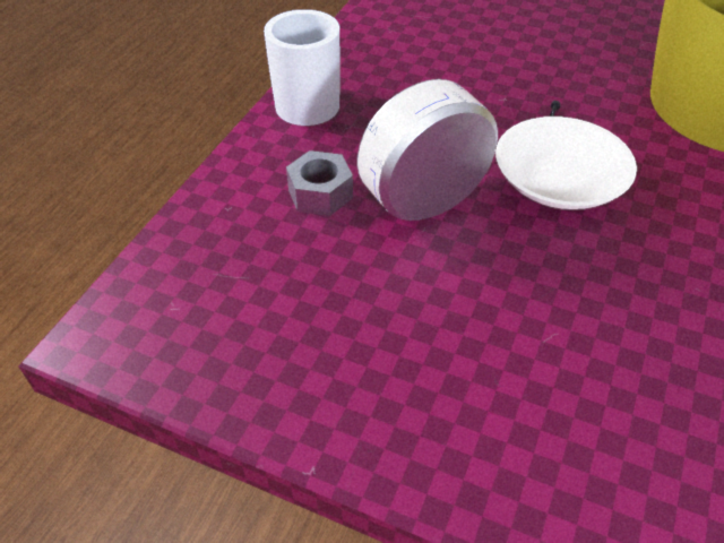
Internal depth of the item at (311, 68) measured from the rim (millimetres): 59
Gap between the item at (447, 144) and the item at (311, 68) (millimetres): 92
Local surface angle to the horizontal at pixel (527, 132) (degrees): 54
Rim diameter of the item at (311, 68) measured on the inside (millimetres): 43
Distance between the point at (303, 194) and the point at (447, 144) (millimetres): 98
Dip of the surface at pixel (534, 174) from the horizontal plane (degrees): 0
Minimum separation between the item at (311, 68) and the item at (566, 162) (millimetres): 127
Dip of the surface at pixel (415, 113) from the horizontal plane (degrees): 22
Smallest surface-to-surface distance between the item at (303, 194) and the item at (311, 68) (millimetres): 55
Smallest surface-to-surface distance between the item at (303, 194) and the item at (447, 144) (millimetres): 11
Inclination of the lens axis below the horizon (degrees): 48
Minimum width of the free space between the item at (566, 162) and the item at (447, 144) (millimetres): 11
